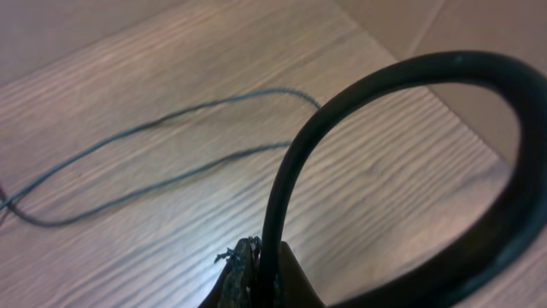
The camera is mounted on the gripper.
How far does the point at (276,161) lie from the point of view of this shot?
11.0 inches or so.

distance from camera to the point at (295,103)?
Estimated at 12.0 inches.

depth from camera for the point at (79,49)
That's 13.3 inches.

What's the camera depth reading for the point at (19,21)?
That's 11.1 inches.

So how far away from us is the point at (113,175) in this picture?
The depth is 10.9 inches.

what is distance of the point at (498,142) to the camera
That's 10.6 inches.

